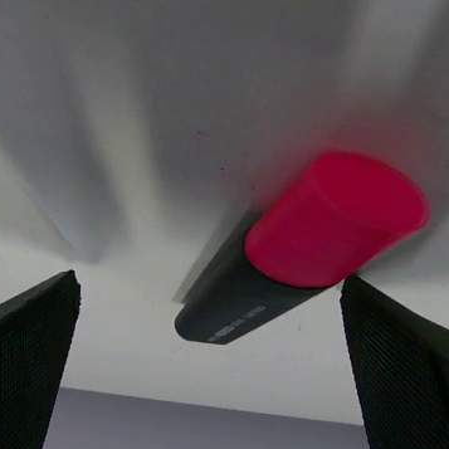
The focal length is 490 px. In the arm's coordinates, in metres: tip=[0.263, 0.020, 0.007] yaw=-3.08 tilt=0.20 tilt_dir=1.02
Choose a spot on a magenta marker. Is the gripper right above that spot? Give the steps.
Magenta marker: pixel (351, 206)
Where the gripper would land: (208, 281)
Error right in the picture ~ 0.029 m
Error up in the picture ~ 0.062 m
Picture right, in the arm's axes = (cos(yaw), sin(yaw)) = (cos(-3.08), sin(-3.08)) = (-0.998, -0.062)
Picture up, in the arm's axes = (-sin(yaw), cos(yaw)) = (0.062, -0.998)
Move = error right * picture right + error up * picture up = 0.029 * (-0.998, -0.062) + 0.062 * (0.062, -0.998) = (-0.025, -0.064) m
Goal = tip + move = (0.263, 0.020) + (-0.025, -0.064) = (0.238, -0.044) m
Distance to move = sqrt((-0.025)**2 + (-0.064)**2) = 0.069 m
Lined up (within 0.02 m)? 0.069 >= 0.02, so no
